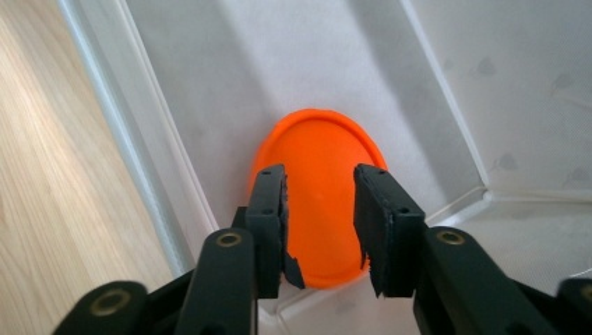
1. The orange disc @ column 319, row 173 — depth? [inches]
10.1 inches.
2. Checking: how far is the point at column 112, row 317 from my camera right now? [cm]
5.2 centimetres.
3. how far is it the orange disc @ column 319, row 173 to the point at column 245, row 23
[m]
0.162 metres.
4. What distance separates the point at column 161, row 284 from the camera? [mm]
258 millimetres.
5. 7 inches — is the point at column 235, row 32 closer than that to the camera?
No.
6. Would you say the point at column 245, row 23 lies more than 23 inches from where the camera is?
No.
